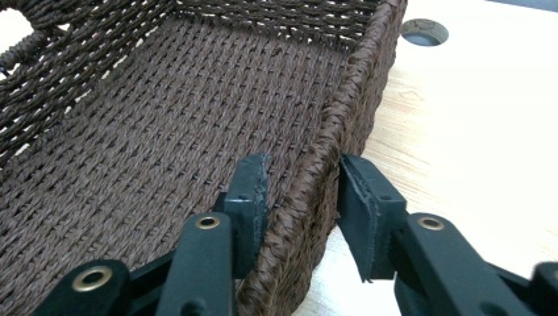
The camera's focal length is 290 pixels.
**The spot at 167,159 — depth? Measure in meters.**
0.223

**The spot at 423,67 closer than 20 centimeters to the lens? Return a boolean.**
false

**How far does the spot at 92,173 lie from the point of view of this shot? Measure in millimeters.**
223

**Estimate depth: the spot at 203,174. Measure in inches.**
8.4

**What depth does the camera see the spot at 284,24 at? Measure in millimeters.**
280

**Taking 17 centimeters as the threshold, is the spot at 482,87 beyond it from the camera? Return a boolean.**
true

